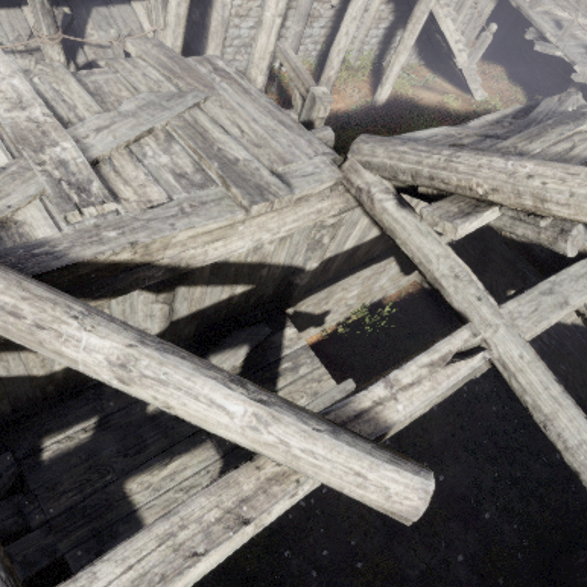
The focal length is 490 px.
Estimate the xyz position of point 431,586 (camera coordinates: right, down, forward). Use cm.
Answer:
(250, 532, 853)

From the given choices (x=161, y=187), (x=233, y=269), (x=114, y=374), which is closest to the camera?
(x=114, y=374)

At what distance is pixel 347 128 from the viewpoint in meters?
15.0

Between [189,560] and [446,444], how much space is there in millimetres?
8254

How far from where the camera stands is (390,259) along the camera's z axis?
9552 mm

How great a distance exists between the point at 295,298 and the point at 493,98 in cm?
1510

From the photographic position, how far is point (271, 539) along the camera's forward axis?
26.9ft

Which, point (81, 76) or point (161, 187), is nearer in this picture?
point (161, 187)

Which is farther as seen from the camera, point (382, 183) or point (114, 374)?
point (382, 183)

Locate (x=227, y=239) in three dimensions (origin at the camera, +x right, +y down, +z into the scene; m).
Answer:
(-0.69, -0.55, 5.13)

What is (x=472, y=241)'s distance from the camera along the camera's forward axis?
10.6m

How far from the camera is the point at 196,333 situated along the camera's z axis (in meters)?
7.10

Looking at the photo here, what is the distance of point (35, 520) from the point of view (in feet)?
18.0

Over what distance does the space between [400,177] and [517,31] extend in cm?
1889

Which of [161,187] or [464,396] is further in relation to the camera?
[464,396]

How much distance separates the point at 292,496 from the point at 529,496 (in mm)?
8169

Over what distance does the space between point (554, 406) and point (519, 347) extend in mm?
627

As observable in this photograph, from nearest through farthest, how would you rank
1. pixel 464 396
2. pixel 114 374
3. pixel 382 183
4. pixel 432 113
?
pixel 114 374, pixel 382 183, pixel 464 396, pixel 432 113

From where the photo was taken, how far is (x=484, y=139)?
6.34m

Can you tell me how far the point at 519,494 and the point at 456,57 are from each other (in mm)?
13218

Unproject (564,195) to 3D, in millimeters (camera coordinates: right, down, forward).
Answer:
(2147, -769, 3859)

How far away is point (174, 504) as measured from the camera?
592cm

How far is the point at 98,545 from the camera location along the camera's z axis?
5.47 meters
